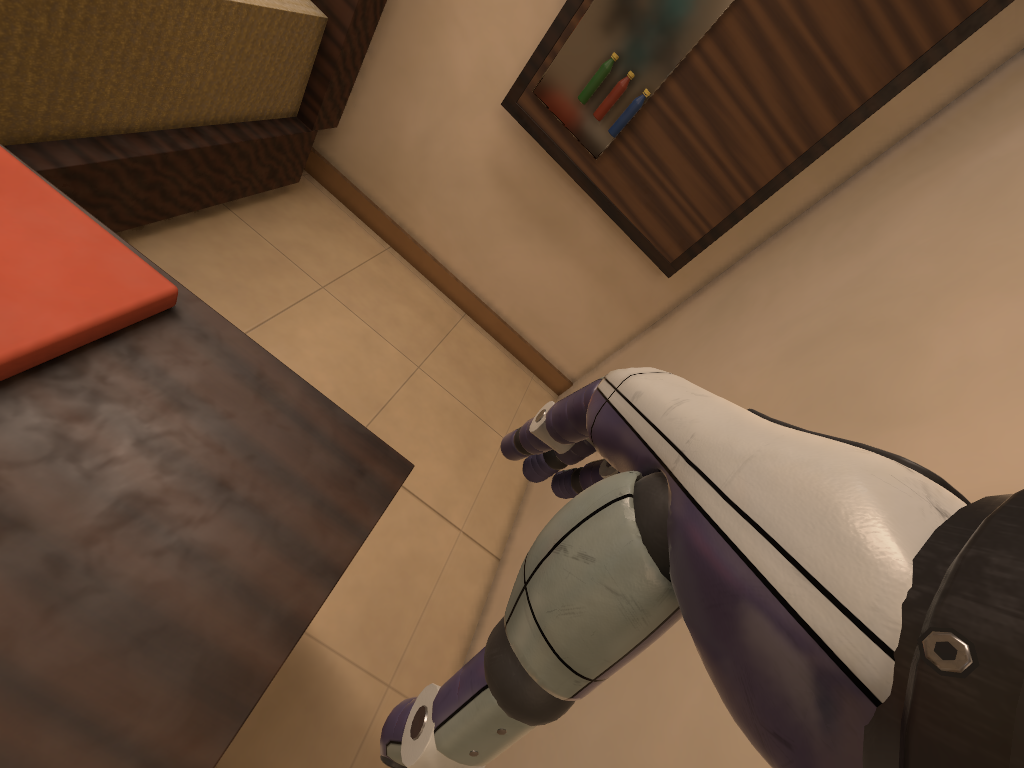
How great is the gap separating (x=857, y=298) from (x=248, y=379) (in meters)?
1.04

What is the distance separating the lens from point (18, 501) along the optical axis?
30.1cm

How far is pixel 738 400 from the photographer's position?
885mm

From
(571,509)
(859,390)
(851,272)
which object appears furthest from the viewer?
(851,272)

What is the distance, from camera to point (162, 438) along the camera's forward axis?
0.37m

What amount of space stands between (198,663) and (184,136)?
120.1cm

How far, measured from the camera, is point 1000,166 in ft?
2.49

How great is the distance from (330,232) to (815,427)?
1.56 meters

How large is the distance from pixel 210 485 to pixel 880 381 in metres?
0.90

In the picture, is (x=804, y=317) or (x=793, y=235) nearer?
(x=804, y=317)

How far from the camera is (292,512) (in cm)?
40.8

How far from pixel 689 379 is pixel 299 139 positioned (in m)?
1.38

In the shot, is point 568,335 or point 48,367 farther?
point 568,335

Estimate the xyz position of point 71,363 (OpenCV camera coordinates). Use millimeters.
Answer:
(-383, -18, 362)

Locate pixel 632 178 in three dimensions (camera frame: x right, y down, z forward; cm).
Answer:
(35.7, -60.9, 123.6)

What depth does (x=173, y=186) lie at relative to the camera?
1.04 metres

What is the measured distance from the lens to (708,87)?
3.508 ft

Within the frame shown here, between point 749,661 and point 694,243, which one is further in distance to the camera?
point 694,243

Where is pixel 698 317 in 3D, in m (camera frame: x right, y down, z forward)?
(0.585, -0.209, 1.308)

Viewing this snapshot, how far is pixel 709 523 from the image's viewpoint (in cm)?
6.3

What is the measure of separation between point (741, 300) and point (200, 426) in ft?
4.09

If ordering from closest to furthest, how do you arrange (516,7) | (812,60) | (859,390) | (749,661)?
(749,661), (859,390), (812,60), (516,7)

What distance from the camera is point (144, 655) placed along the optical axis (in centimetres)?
30.0
